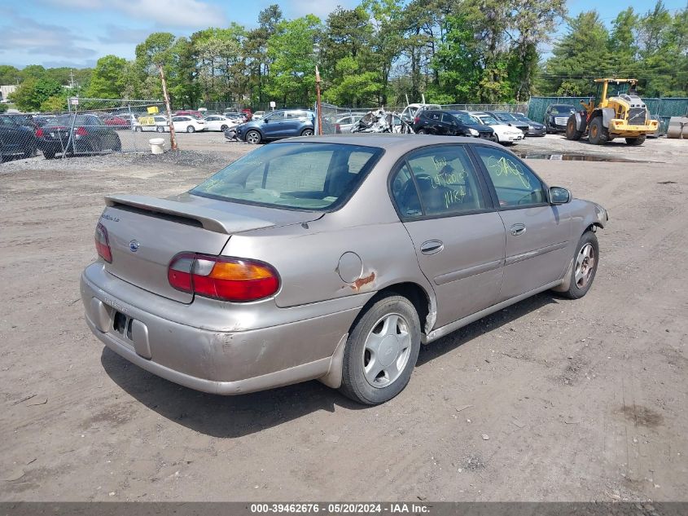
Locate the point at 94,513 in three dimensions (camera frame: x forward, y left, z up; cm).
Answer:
(251, 114, -116)

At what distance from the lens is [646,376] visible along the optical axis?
3893mm

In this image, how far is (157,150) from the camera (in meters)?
19.3

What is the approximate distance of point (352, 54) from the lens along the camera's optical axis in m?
65.9

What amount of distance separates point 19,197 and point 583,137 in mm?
26911

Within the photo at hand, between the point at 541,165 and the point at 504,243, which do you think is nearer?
the point at 504,243

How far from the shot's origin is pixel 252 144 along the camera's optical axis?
28.3 metres

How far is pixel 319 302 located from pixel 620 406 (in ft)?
6.80

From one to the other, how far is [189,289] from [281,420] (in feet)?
3.34

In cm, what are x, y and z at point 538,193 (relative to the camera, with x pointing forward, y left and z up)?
(469, -165, 55)

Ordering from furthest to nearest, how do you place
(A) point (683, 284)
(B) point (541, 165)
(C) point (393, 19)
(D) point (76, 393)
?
(C) point (393, 19) > (B) point (541, 165) > (A) point (683, 284) > (D) point (76, 393)

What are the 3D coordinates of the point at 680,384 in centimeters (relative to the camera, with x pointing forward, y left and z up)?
(378, -230, -86)

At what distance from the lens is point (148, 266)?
121 inches

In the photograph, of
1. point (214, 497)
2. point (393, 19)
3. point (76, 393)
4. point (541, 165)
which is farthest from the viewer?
point (393, 19)

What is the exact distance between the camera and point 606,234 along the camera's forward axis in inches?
332

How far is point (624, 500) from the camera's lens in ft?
8.66

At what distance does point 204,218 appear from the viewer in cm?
285

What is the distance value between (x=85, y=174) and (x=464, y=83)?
51.7 meters

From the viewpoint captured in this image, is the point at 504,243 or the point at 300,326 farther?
the point at 504,243

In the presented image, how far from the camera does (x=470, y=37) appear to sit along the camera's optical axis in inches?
2274

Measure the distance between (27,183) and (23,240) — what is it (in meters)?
6.72

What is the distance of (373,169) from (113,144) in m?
18.9

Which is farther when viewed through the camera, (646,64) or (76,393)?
(646,64)
